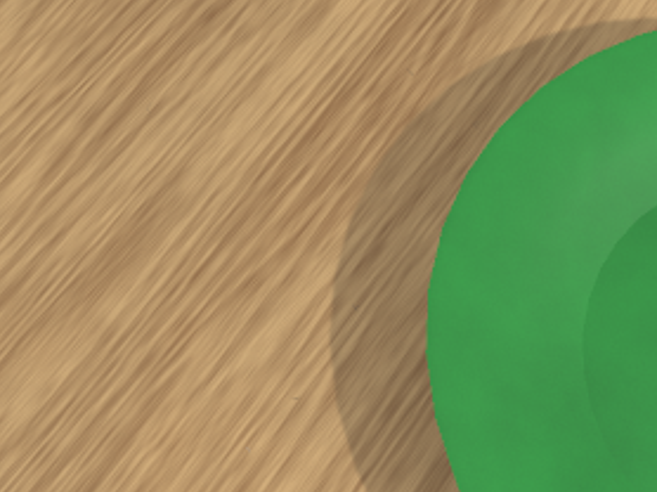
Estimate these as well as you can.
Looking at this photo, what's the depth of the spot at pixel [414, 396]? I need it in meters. About 0.403 m
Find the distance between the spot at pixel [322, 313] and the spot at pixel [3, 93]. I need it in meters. About 0.134 m
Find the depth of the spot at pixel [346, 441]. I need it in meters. About 0.397 m
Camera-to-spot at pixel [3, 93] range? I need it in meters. About 0.445 m
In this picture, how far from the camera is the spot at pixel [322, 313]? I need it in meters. About 0.414 m
